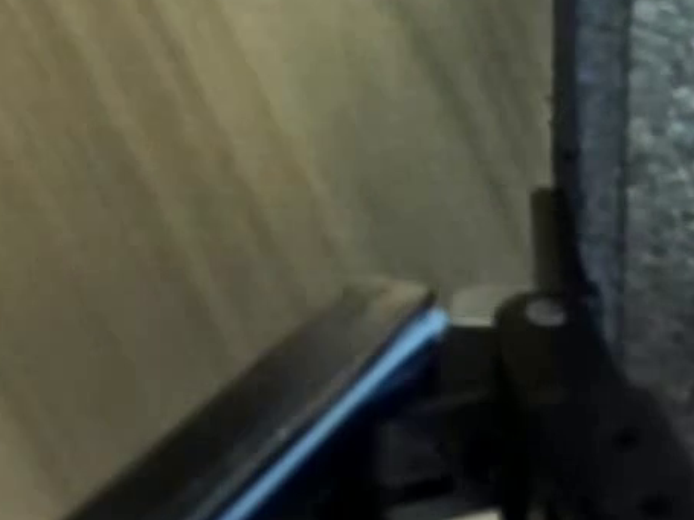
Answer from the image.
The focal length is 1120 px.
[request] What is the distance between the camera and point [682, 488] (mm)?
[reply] ~91 mm
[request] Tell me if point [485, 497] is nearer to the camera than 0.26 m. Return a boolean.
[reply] true
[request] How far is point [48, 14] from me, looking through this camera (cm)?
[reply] ~25.7 cm
